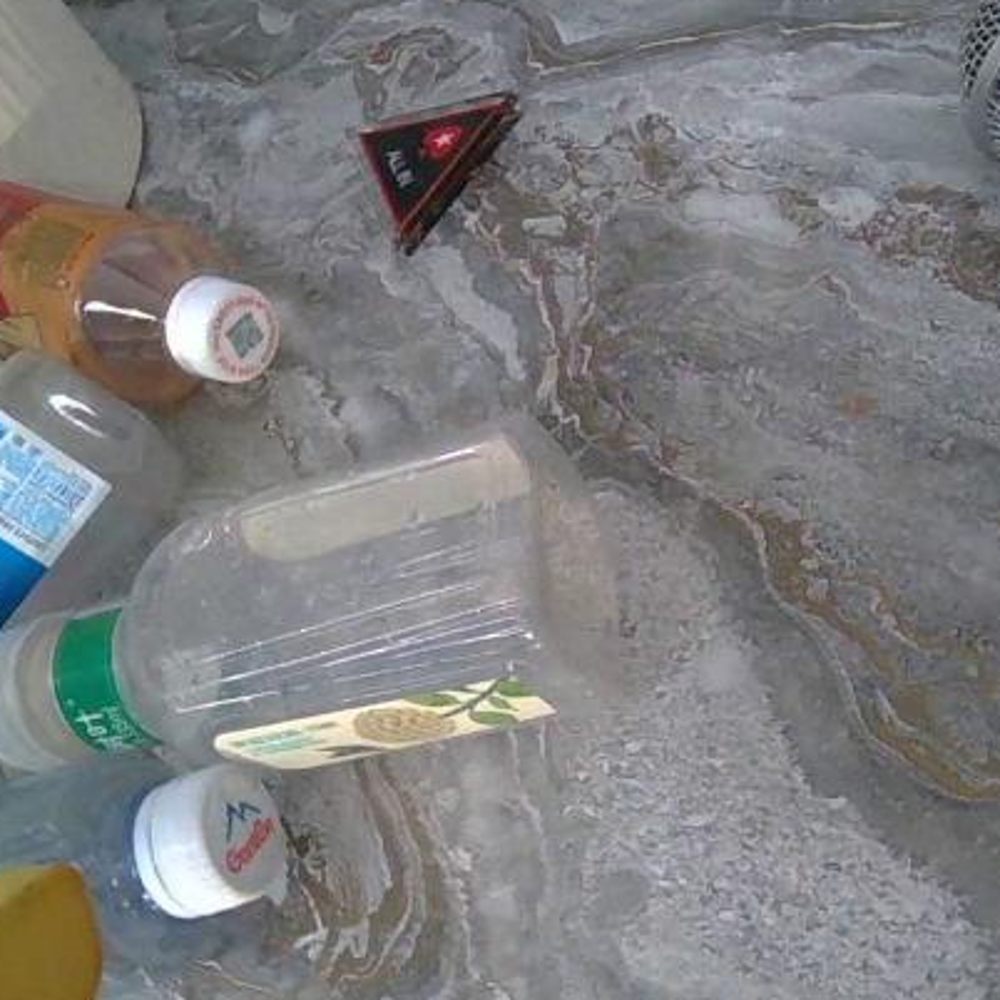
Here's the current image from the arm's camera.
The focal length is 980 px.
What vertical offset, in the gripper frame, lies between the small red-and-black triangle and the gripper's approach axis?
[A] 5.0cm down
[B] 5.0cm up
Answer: B
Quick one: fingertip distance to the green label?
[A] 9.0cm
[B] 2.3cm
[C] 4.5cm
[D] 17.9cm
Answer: D
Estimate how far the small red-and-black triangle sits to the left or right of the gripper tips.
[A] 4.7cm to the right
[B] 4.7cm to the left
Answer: B
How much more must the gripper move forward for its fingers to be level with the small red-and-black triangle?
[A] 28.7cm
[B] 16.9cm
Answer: A
